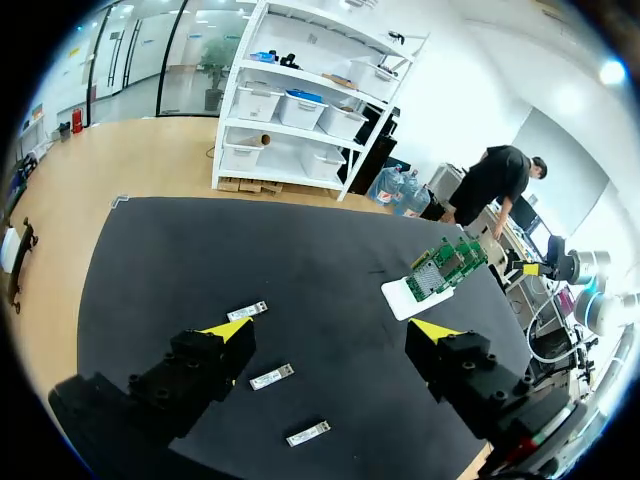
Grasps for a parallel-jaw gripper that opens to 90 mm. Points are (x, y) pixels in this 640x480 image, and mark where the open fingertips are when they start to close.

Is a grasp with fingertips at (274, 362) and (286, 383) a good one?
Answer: Yes

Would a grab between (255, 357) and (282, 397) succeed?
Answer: Yes

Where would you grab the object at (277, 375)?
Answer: [[264, 364], [278, 389]]

